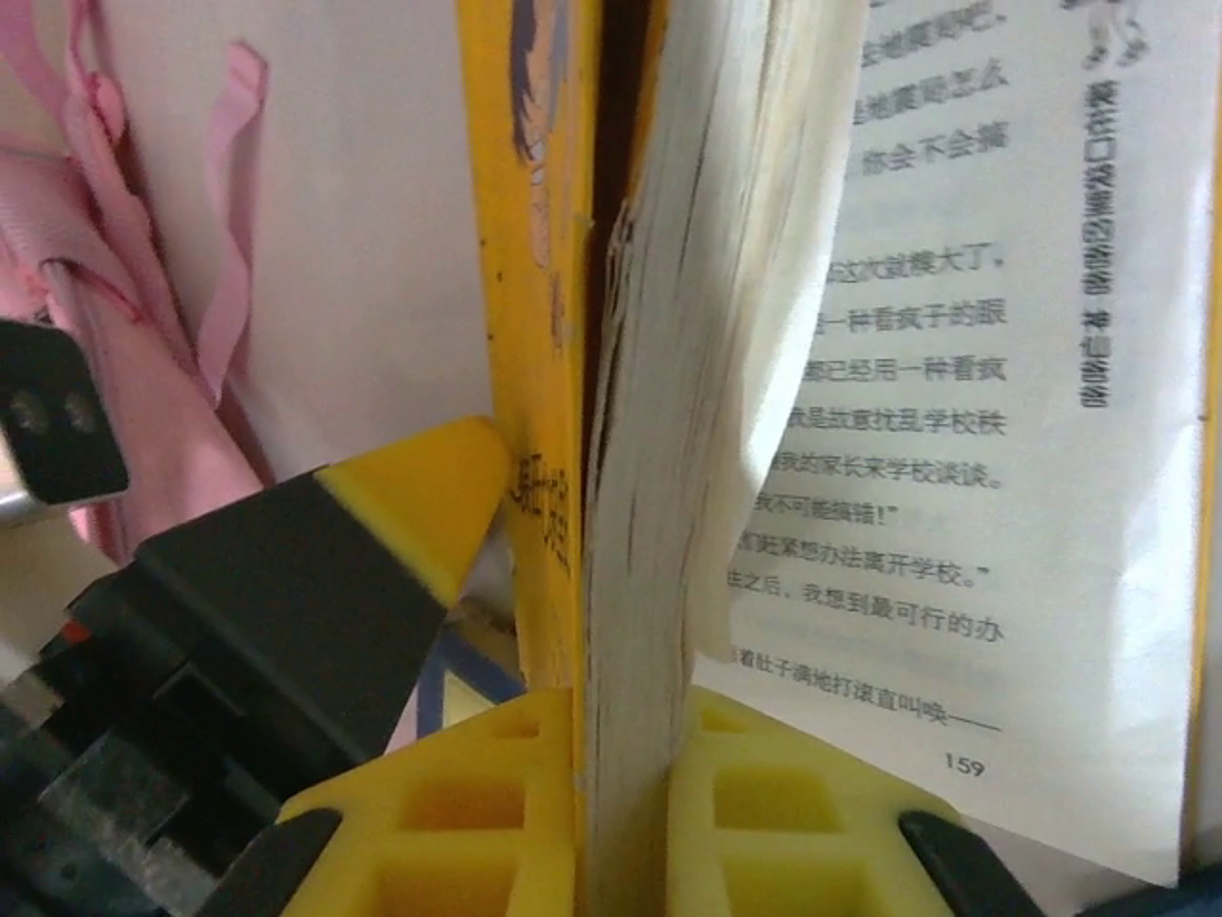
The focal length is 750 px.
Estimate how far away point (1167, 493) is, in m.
0.106
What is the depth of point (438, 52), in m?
0.196
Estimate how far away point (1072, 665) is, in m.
0.119
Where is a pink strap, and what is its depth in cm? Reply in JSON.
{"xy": [239, 104], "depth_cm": 28.0}
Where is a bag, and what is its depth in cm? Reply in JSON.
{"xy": [83, 272], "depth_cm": 32.1}
